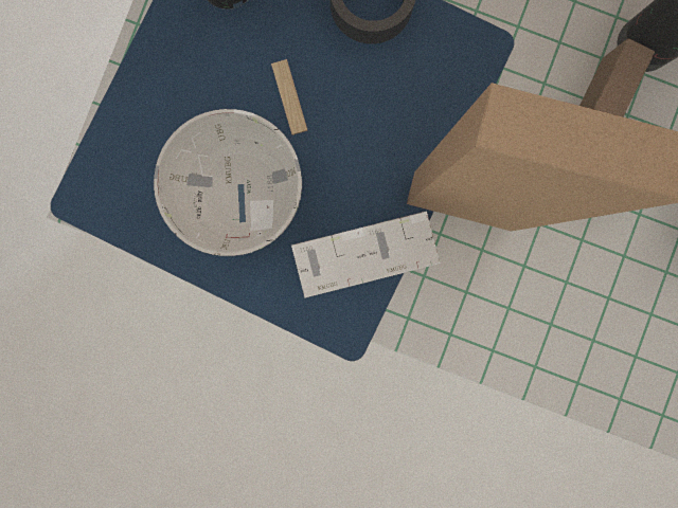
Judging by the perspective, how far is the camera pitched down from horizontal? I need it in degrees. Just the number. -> 89
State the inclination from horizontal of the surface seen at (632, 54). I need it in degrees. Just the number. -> 0
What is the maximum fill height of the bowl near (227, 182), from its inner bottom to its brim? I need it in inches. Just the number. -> 2
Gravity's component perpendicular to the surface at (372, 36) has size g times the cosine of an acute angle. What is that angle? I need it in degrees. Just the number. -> 89
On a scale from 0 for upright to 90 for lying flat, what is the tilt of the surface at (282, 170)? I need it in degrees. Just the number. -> 46
